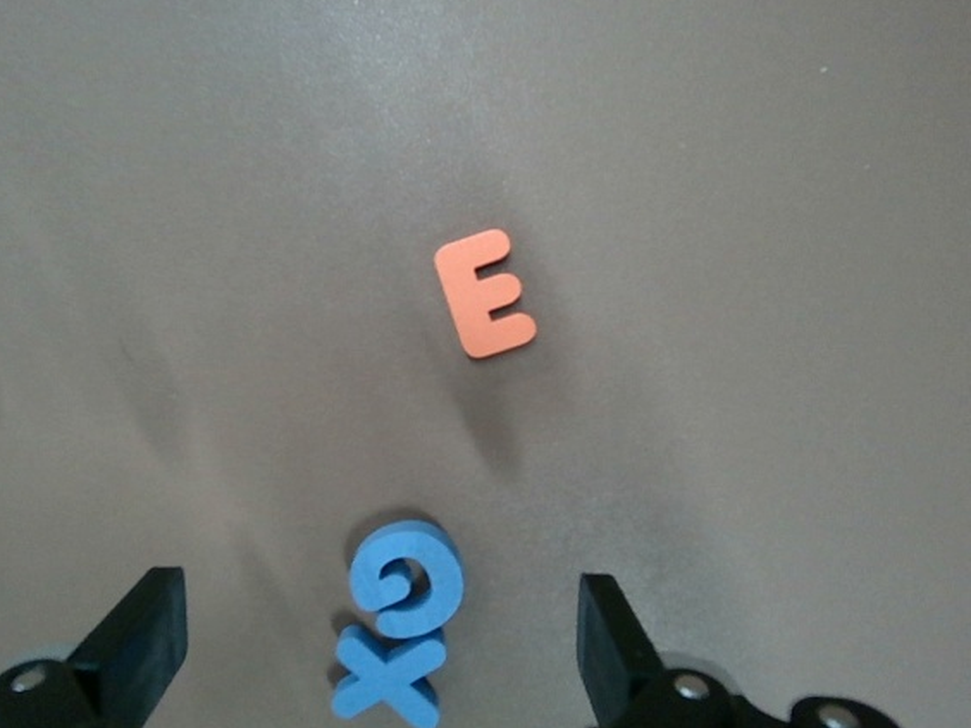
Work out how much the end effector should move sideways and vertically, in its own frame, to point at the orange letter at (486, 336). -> 2.7 cm right, then 6.5 cm up
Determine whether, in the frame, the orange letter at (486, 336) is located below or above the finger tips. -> above
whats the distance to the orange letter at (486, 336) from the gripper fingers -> 7.4 cm
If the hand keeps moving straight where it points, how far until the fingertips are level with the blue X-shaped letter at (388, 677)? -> 2.6 cm
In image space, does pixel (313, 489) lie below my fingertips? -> no
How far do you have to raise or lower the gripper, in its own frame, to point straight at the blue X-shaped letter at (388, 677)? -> 3.5 cm down
